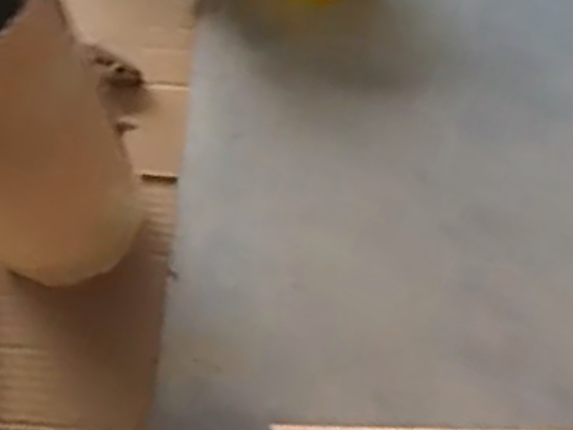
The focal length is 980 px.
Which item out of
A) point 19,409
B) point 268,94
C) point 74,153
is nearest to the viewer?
point 74,153

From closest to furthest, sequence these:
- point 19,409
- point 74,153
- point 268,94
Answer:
point 74,153, point 19,409, point 268,94

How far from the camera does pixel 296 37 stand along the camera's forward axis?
2.576 ft

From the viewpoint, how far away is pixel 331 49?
2.571ft

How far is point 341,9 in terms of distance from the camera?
79.4cm

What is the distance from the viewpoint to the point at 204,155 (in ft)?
2.440

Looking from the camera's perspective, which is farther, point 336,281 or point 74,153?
point 336,281

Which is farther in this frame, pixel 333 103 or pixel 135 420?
pixel 333 103

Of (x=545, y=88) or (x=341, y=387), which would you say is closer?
(x=341, y=387)

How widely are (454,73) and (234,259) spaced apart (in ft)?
0.752

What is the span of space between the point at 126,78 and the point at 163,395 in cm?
24.3

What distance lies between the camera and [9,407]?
2.259 ft

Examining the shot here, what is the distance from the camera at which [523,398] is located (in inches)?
27.25

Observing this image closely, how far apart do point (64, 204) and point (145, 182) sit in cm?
16.0

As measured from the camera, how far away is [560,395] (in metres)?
0.696

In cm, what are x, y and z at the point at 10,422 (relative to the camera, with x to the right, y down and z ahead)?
(-19.2, 14.5, 68.7)

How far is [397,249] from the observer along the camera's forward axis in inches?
28.71

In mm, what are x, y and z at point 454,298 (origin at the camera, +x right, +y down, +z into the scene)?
(122, 60, 716)

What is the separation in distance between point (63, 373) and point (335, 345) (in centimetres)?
19.5

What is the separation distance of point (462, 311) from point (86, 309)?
271mm

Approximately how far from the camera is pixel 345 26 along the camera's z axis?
0.790 meters

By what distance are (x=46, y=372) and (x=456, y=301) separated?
29.8 centimetres

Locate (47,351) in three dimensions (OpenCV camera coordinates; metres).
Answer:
(-0.170, 0.098, 0.702)
